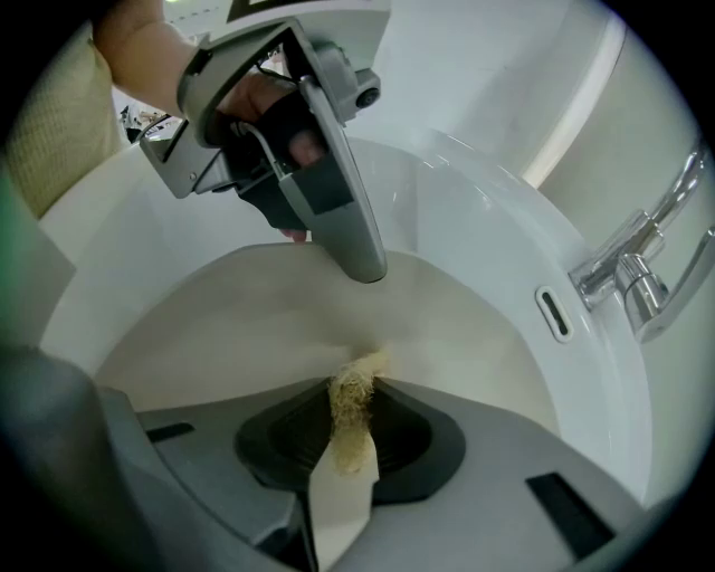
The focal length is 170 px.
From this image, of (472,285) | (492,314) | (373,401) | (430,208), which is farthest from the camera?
(430,208)

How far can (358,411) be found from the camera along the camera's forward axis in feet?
0.290

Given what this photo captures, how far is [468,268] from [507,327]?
0.079 meters

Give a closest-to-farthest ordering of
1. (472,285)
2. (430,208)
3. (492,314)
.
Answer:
(492,314), (472,285), (430,208)

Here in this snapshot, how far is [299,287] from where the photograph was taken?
0.362 feet

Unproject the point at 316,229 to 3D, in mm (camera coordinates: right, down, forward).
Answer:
(-18, -29, 76)

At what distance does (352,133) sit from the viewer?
0.212m

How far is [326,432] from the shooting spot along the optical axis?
8.5 centimetres

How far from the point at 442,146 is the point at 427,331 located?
374 mm

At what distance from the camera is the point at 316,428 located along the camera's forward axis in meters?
0.075

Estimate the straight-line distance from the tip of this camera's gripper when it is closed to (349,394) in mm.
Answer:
18

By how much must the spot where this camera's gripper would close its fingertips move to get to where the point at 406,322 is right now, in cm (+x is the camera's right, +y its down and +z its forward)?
(5.2, -2.5, 3.9)

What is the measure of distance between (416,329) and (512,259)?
4.75 inches

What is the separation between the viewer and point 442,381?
5.65 inches

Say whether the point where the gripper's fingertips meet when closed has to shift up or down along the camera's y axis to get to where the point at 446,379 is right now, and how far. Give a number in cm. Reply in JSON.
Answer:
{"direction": "down", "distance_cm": 3.3}

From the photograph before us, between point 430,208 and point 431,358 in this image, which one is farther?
point 430,208

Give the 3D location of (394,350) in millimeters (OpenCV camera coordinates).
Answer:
(36, 55, 150)

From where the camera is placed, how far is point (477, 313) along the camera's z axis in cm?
12.8

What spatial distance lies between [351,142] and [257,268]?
9.86 inches

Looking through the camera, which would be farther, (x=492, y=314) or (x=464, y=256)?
(x=464, y=256)

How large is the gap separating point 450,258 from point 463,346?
0.359 ft

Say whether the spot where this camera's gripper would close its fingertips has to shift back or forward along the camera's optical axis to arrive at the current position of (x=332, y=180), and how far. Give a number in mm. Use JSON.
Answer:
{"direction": "back", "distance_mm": 49}

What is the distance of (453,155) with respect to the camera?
242mm

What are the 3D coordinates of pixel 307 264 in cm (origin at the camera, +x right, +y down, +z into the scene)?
(-3.1, -1.7, 10.6)

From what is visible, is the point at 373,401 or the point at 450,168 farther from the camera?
the point at 450,168

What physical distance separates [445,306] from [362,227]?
10.5 cm

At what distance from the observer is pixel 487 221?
0.151 metres
